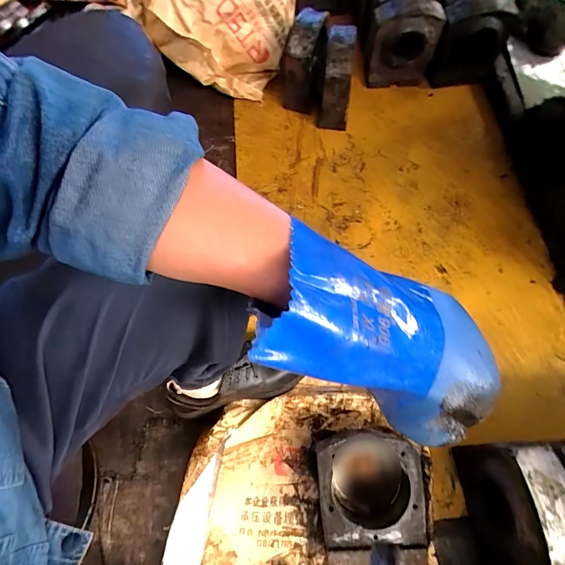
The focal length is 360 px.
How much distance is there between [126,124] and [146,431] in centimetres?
59.1

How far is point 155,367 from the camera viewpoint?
12.41 inches

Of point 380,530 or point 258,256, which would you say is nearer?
point 258,256

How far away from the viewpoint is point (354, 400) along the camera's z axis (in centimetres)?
62.1

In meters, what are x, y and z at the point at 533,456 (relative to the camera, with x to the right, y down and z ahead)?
(0.331, 0.229, 0.468)

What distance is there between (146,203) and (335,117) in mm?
737

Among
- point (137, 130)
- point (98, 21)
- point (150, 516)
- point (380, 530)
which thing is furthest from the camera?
point (98, 21)

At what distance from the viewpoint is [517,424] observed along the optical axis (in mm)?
644

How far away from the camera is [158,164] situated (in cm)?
19.6

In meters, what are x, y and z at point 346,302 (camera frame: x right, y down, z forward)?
(0.035, 0.011, 0.194)

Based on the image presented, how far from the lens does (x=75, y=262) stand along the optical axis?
8.82 inches

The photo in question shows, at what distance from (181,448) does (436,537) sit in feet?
1.489

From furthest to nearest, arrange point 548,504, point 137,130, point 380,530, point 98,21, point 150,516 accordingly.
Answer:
point 98,21 > point 150,516 > point 380,530 > point 548,504 > point 137,130

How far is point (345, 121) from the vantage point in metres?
0.836

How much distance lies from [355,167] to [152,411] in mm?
674

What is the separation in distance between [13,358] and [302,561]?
0.529 m

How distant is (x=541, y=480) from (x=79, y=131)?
61.0cm

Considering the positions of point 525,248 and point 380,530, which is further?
point 525,248

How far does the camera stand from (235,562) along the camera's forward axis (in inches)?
22.16

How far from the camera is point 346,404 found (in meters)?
0.622

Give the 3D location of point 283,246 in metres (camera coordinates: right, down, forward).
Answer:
(0.000, -0.021, 0.210)

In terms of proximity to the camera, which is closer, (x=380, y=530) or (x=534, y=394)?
(x=380, y=530)

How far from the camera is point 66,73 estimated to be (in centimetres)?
20.9
